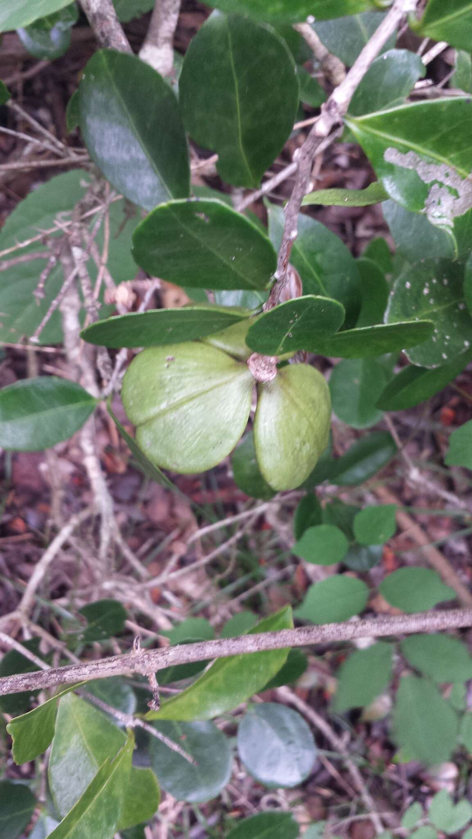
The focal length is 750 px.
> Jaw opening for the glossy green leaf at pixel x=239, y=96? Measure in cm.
The glossy green leaf at pixel x=239, y=96: about 3.8 cm.
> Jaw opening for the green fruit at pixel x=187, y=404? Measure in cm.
The green fruit at pixel x=187, y=404: about 4.0 cm.
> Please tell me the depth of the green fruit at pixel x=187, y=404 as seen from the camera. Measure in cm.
About 22.9 cm from the camera.
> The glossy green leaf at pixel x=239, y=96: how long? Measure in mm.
Roughly 56 mm at its longest.
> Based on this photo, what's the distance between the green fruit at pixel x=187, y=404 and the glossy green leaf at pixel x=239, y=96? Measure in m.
About 0.102 m, straight-line.
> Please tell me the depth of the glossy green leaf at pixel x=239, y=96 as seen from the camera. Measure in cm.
Looks like 24.2 cm.
